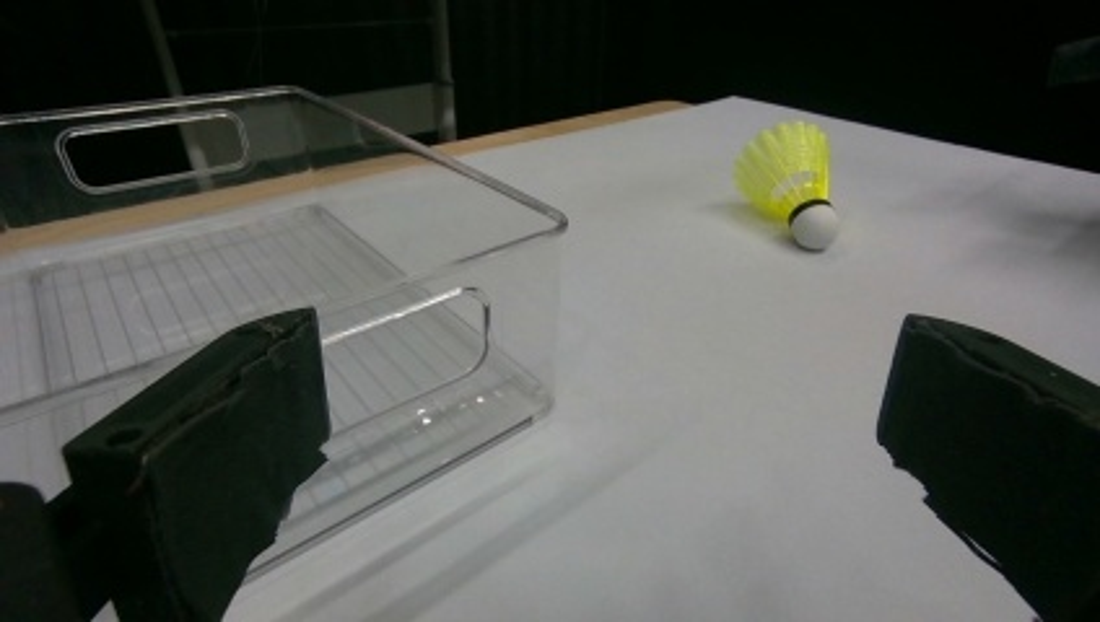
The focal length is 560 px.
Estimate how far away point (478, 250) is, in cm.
23.1
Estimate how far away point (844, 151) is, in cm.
51.0
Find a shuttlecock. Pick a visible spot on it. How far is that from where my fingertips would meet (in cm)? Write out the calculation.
Where the fingertips would meet: at (601, 343), depth ≈ 11.2 cm
Shuttlecock: at (782, 167), depth ≈ 35.3 cm
Ahead = object depth - fingertip depth = 35.3 - 11.2 = 24.1 cm
Right of the fingertips ≈ 13.8 cm
Down from the fingertips ≈ -9.7 cm
Distance = √(ahead² + right² + down²) = √(24.1² + 13.8² + (-9.7)²) = 29.4 cm
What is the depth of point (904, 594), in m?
0.158
